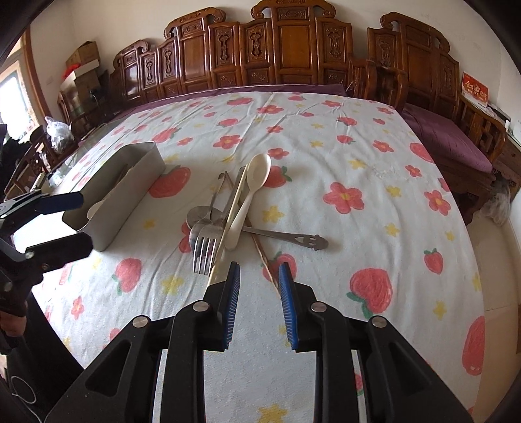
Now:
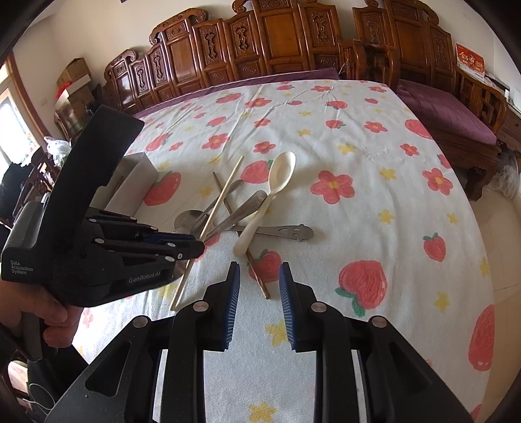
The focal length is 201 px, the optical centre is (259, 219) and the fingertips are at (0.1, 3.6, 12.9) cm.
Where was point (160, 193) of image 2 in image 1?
[167, 186]
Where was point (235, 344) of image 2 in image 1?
[247, 344]
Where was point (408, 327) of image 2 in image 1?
[411, 331]
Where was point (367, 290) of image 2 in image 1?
[375, 295]
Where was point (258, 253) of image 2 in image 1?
[272, 255]
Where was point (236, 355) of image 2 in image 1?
[247, 356]
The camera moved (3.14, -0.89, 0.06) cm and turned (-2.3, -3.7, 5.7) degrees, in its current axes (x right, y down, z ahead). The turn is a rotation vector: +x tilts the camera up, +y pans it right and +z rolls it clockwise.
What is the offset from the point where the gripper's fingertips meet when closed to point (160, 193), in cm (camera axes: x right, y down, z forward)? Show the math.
Match in image 1: (167, 186)
Lens distortion: too large to triangulate
Depth by eye ≈ 30.8 cm
Right of the camera ≈ -16.7 cm
Down from the camera ≈ -4.4 cm
Offset = (right, down, depth) - fingertips = (-16.7, -4.4, 30.8) - (0.1, 3.6, 12.9) = (-16.8, -8.0, 17.9) cm
Between the fingers? no
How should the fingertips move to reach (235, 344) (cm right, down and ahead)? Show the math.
Match in image 1: (247, 344)
Lens distortion: too large to triangulate
Depth by eye ≈ 15.5 cm
Right of the camera ≈ -2.1 cm
Down from the camera ≈ 11.2 cm
Offset = (right, down, depth) - fingertips = (-2.1, 11.2, 15.5) - (0.1, 3.6, 12.9) = (-2.2, 7.6, 2.6) cm
Between the fingers? no
